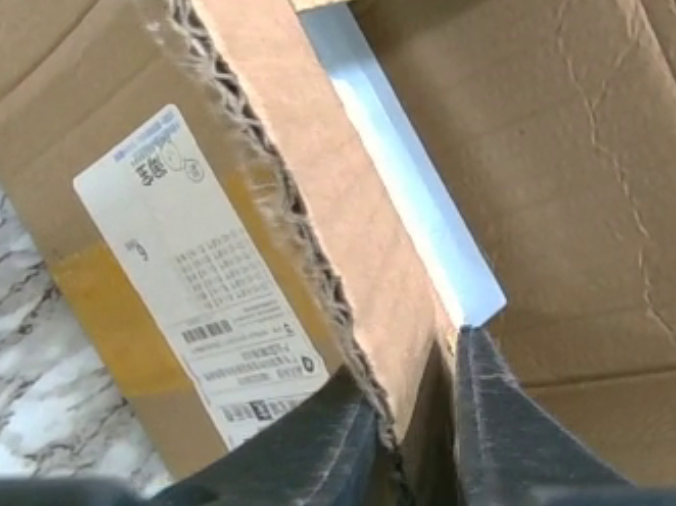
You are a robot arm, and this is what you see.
| sensor-to-point (366,15) distance | 33.9 cm. |
| sensor-to-point (523,437) distance | 8.9 cm. |
| sensor-to-point (552,13) distance | 28.7 cm. |
| sensor-to-point (97,319) distance | 28.9 cm. |
| sensor-to-point (583,243) distance | 31.7 cm. |
| sensor-to-point (333,449) distance | 8.9 cm. |
| point (97,231) distance to camera | 26.0 cm. |
